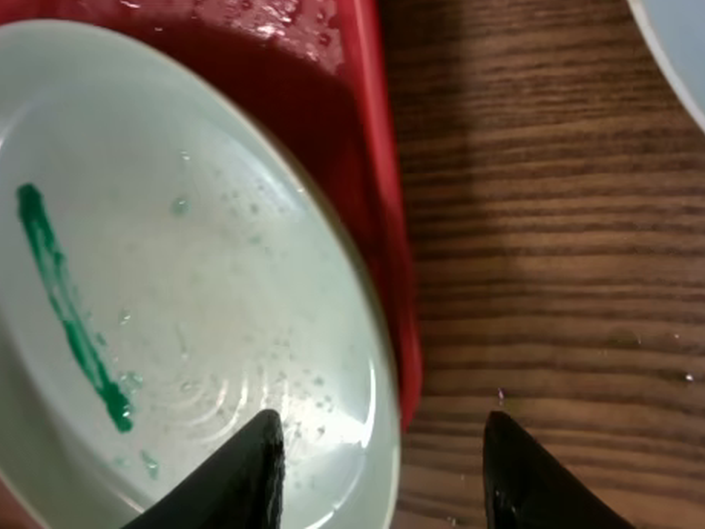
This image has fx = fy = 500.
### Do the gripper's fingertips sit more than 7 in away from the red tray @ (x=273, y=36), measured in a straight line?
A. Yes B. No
B. No

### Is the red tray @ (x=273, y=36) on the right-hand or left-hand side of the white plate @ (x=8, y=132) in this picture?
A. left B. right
B. right

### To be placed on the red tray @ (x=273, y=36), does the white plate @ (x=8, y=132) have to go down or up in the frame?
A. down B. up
B. up

